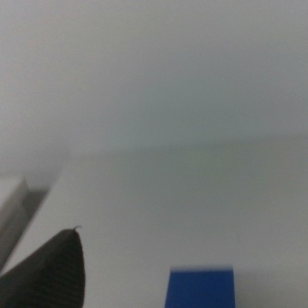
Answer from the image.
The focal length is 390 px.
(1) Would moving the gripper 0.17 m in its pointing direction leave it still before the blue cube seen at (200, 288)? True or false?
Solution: False
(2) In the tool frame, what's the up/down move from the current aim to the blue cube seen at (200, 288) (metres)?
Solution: Shift 0.128 m down to line up.
